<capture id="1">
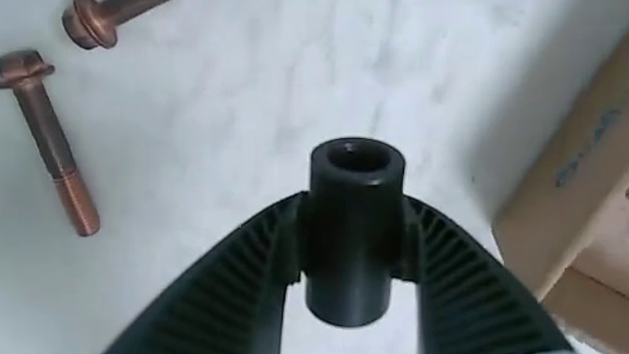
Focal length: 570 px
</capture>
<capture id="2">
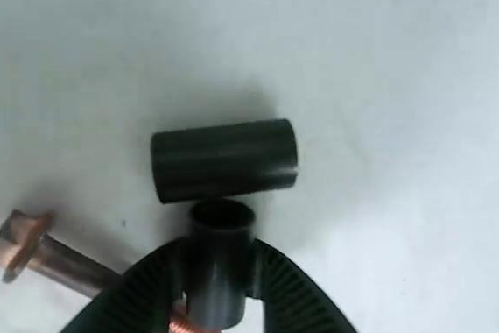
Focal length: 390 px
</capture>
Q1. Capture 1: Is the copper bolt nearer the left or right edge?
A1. left

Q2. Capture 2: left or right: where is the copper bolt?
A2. left

